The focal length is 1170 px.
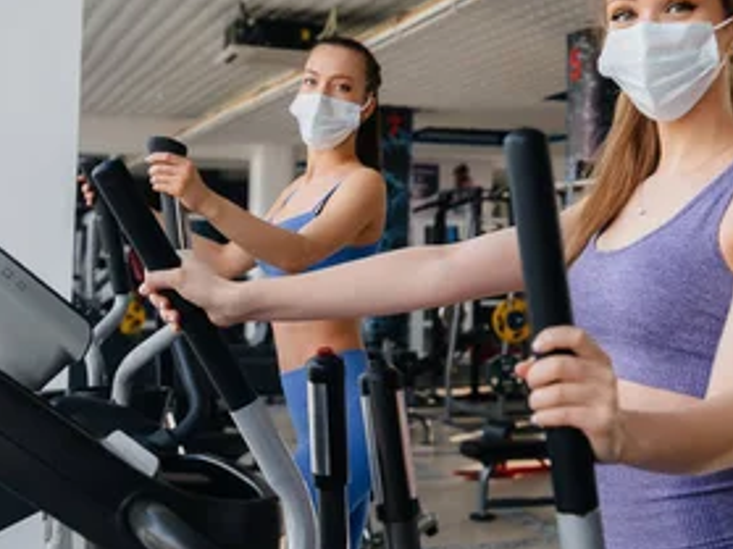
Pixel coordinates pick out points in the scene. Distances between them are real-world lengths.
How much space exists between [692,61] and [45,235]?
136 cm

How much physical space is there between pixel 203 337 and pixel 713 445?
0.55m

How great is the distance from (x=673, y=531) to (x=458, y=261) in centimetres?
38

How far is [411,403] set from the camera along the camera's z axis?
1019 centimetres

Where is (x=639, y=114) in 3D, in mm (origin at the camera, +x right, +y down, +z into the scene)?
(314, -185, 1316)

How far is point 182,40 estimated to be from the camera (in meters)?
9.13

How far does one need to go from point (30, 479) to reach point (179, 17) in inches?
304

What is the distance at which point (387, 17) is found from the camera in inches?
320

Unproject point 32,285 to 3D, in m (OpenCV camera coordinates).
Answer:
(-0.30, 0.01, 1.12)

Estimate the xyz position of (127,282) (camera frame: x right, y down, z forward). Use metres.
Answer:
(-0.30, 0.01, 1.54)

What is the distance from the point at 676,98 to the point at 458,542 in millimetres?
4215

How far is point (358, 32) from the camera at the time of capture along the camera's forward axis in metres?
8.28

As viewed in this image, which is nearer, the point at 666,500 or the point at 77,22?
the point at 666,500

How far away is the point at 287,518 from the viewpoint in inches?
57.4

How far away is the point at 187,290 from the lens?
4.05 feet

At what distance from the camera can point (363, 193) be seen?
7.21ft

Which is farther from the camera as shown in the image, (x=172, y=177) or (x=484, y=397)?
(x=484, y=397)

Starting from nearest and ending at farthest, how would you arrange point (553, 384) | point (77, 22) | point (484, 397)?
1. point (553, 384)
2. point (77, 22)
3. point (484, 397)

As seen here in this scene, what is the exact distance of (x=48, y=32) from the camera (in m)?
2.20

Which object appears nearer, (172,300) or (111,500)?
(111,500)

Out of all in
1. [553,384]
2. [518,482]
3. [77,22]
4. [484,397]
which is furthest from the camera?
[484,397]

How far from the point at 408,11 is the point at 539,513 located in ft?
10.8

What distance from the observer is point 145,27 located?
343 inches
